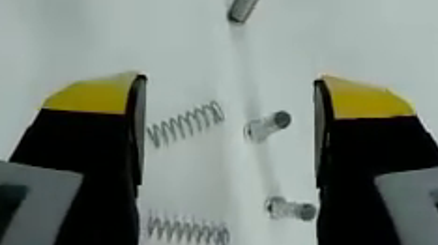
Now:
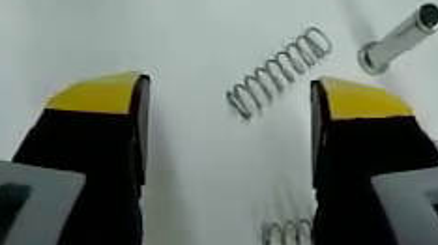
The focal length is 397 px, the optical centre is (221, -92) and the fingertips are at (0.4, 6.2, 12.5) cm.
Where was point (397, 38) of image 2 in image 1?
[268, 125]
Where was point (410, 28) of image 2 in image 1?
[272, 123]
